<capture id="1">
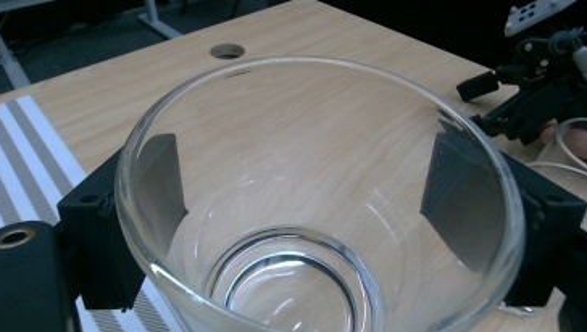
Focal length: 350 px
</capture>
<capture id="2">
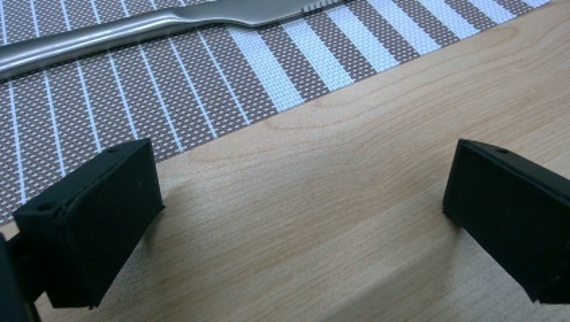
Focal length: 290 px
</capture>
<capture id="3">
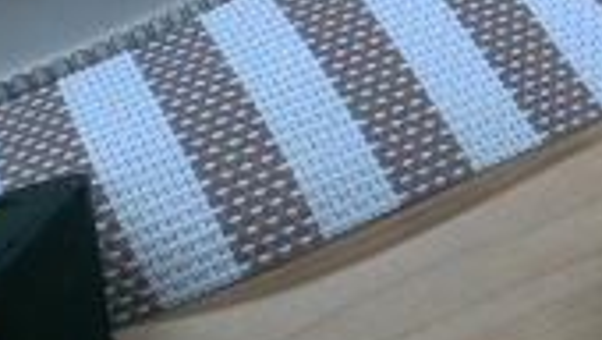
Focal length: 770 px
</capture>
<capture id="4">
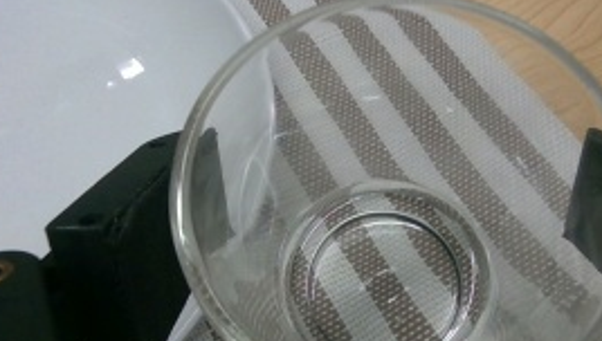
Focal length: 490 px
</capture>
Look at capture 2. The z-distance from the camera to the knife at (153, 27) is 124 mm.
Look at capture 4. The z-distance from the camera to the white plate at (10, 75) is 199 mm.
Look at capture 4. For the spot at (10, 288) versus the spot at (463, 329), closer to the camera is the spot at (10, 288).
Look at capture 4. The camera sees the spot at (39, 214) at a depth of 172 mm.
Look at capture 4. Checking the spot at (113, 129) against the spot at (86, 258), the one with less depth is the spot at (86, 258).
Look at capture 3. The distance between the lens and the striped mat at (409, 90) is 116 mm.
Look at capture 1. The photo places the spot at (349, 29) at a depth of 566 mm.
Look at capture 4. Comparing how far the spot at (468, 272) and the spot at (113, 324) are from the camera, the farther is the spot at (468, 272).
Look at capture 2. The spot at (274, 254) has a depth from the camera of 89 mm.
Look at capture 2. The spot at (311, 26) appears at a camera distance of 132 mm.
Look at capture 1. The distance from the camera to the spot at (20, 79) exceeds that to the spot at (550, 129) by 1216 mm.
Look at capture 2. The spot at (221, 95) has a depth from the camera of 114 mm.
